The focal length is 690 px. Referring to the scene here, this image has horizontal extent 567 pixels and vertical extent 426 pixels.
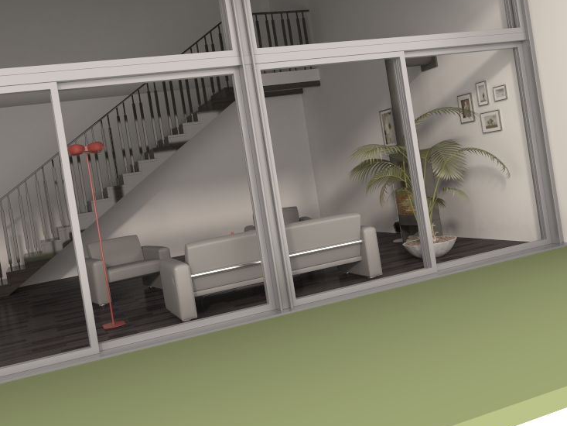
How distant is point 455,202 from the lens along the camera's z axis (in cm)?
906

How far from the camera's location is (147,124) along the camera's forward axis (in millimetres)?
12449

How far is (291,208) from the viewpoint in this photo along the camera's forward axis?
9827 mm

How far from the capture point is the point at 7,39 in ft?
41.3

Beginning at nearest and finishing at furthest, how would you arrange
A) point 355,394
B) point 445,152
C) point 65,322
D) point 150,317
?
point 355,394 → point 150,317 → point 65,322 → point 445,152

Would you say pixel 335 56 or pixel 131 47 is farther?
pixel 131 47

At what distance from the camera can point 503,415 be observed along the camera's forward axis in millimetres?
3176

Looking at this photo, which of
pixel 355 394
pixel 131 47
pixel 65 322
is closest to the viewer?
pixel 355 394

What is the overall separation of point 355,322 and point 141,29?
9.79m

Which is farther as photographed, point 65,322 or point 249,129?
point 65,322

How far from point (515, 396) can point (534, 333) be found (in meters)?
1.06

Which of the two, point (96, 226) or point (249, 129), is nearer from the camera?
point (249, 129)

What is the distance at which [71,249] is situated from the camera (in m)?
12.0

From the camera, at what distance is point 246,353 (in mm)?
4950

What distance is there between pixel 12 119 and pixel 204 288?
6.79m

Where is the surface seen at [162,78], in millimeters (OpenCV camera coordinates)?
(-1034, -1152, 5886)

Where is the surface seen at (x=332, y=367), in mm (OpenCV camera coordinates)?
(301, 946, 4265)

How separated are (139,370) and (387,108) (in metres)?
6.52

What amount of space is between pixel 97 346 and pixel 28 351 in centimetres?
104

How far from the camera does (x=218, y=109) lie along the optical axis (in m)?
11.9

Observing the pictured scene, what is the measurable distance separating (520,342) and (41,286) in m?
8.91

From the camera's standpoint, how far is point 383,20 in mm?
9979

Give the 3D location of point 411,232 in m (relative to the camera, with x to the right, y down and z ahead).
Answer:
(1.77, 0.27, 9.39)
